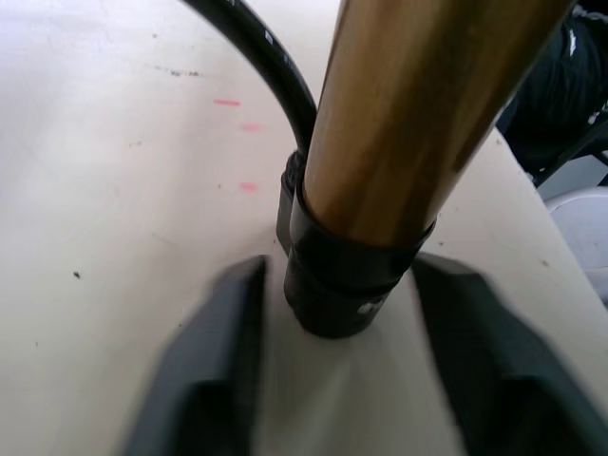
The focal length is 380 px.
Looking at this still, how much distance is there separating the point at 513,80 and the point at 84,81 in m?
0.159

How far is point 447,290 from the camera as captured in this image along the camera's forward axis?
2.97 inches

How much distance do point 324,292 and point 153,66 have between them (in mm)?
141

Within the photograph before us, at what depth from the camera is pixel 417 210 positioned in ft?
0.206

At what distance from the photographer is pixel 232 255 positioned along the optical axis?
107mm

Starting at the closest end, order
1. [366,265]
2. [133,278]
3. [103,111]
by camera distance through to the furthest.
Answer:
[366,265], [133,278], [103,111]

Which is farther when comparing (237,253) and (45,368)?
(237,253)

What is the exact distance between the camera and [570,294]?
117 mm

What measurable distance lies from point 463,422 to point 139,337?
0.234 ft

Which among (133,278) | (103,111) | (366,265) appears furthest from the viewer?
(103,111)

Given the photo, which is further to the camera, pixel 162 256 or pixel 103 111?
pixel 103 111

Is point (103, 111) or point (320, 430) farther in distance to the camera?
point (103, 111)

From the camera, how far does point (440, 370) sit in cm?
7.9

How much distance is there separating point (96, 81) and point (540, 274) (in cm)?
18.1

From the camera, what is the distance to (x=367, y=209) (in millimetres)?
62

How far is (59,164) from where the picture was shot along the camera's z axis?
11.8 cm

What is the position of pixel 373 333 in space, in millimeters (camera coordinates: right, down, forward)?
(18, 28, 98)

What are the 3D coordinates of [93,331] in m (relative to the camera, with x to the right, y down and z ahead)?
(-0.049, 0.024, 0.086)

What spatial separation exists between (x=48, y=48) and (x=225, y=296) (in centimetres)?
16.0

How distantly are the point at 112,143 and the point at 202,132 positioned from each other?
0.031 m

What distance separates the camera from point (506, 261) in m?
0.121

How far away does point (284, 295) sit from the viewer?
0.328ft

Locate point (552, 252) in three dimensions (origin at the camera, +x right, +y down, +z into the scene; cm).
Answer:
(8.6, 0.9, 12.8)
